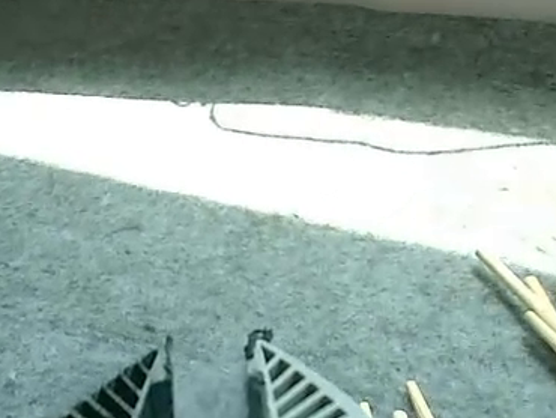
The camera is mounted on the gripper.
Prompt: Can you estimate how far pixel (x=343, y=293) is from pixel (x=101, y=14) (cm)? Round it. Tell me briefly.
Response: Pixel (x=101, y=14) and pixel (x=343, y=293) are 29 cm apart.

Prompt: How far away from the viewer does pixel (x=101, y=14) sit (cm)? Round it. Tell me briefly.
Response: The z-distance from the camera to pixel (x=101, y=14) is 48 cm.

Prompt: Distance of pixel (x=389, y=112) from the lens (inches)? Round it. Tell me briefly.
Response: The z-distance from the camera to pixel (x=389, y=112) is 15 in.

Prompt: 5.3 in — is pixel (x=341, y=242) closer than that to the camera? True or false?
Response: false

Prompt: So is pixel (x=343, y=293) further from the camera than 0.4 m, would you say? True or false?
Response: false

